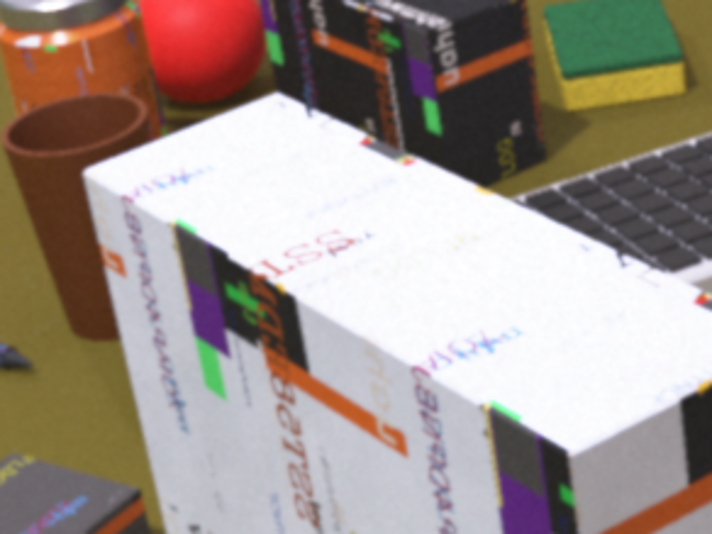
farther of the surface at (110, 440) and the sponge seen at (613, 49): the sponge seen at (613, 49)
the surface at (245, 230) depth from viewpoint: 0.503 metres
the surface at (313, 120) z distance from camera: 0.550 metres
